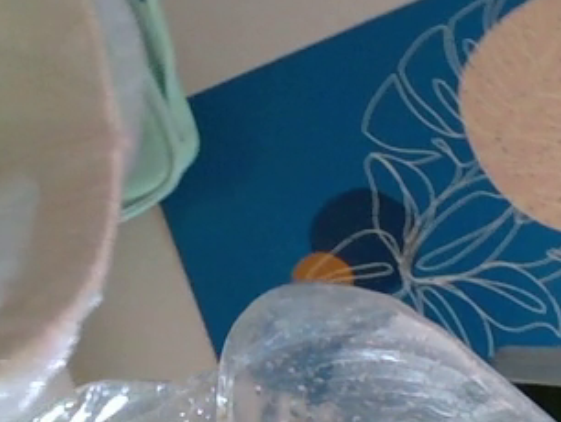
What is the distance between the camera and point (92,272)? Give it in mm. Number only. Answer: 175
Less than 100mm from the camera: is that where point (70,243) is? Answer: No.
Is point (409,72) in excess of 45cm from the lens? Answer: Yes.
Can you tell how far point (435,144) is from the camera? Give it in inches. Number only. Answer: 27.8
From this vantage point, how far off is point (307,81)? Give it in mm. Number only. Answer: 732
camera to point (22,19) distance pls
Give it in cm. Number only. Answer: 24.6
